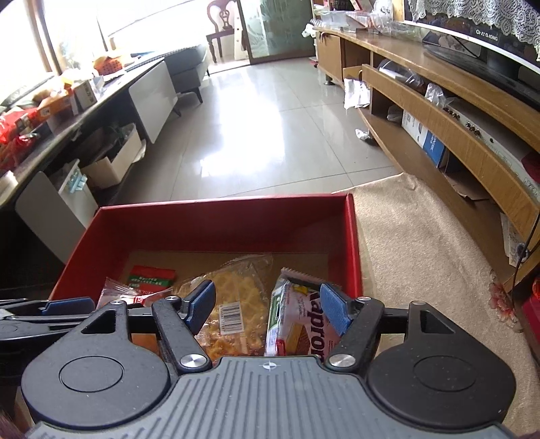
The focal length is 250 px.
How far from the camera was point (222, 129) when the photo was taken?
1.077 metres

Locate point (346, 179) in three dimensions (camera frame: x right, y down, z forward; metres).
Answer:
(0.225, -0.147, 0.712)

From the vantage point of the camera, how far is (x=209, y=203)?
0.216m

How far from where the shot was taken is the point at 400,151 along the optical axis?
0.574 m

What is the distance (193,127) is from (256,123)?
339 millimetres

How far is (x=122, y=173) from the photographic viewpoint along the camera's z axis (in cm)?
69.4

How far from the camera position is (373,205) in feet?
0.865

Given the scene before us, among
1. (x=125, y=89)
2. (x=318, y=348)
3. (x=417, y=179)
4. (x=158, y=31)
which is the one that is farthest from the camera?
(x=158, y=31)

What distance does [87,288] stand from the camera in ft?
0.714

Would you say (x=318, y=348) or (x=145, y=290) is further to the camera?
(x=145, y=290)

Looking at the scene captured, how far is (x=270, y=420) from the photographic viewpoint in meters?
0.038

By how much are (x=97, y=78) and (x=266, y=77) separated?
1221 millimetres

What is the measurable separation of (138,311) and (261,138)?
950mm

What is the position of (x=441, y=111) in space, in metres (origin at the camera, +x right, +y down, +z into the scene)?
(0.319, -0.219, 0.351)

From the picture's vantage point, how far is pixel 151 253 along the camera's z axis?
0.273 metres

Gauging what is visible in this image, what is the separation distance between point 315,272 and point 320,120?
93.7 centimetres

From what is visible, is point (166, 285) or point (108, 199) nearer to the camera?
point (166, 285)

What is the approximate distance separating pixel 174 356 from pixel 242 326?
4.60 inches

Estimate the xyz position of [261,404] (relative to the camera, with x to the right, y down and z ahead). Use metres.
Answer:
(-0.002, 0.036, 0.043)

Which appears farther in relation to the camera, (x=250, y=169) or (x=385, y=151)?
(x=250, y=169)

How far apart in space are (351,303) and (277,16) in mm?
2673

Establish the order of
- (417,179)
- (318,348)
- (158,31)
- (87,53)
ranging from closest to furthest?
(318,348) < (417,179) < (87,53) < (158,31)

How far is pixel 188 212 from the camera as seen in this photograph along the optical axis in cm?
22.8
